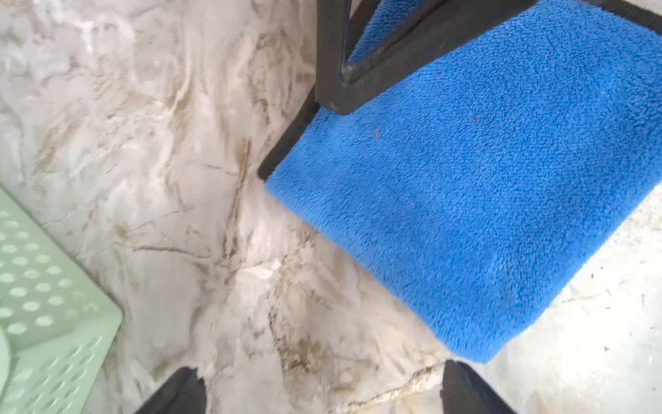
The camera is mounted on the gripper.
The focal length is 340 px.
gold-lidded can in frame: 0
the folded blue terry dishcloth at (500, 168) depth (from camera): 0.156 m
